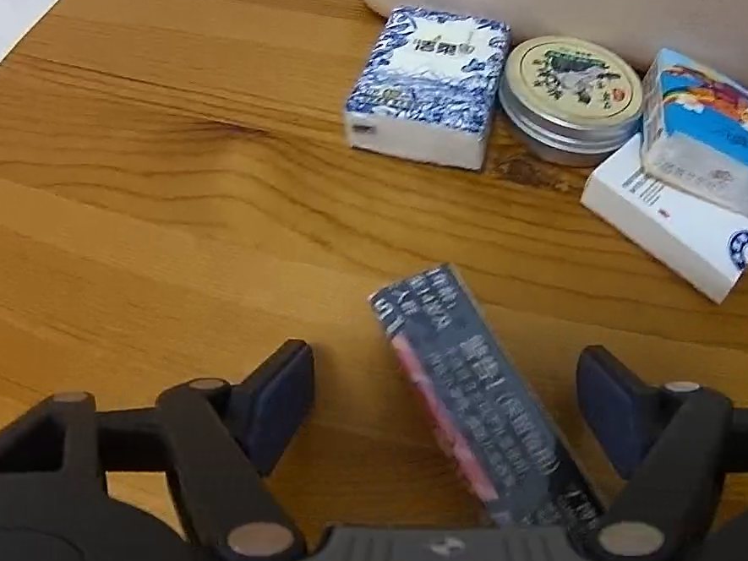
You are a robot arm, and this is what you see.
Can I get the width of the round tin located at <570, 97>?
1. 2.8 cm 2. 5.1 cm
2. 5.1 cm

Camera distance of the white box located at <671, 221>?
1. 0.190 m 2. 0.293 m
1. 0.190 m

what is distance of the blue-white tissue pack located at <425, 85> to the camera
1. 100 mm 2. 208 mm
2. 208 mm

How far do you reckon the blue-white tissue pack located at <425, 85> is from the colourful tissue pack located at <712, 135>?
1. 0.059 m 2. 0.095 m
2. 0.095 m

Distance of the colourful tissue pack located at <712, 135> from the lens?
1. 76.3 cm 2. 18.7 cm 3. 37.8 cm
2. 18.7 cm

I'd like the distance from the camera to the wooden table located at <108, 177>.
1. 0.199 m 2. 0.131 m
1. 0.199 m

